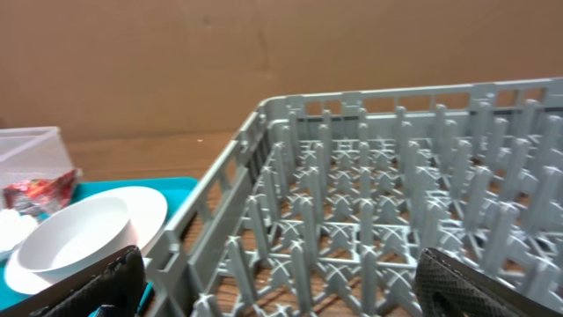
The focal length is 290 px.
Camera distance of point (419, 286)? Tell me briefly.
Answer: In camera coordinates, point (419, 286) has a depth of 3.7 inches.
How distant is point (554, 164) from point (501, 83)? Tell me briefly.
Answer: Point (554, 164) lies at a distance from point (501, 83) of about 5.0 inches.
How far into the scene is point (384, 40), counting from the camera? Tell me briefly.
Answer: Point (384, 40) lies at roughly 20.2 inches from the camera.
Along the viewing direction, how far away is point (501, 83)? Tell me briefly.
Answer: The depth of point (501, 83) is 15.7 inches.
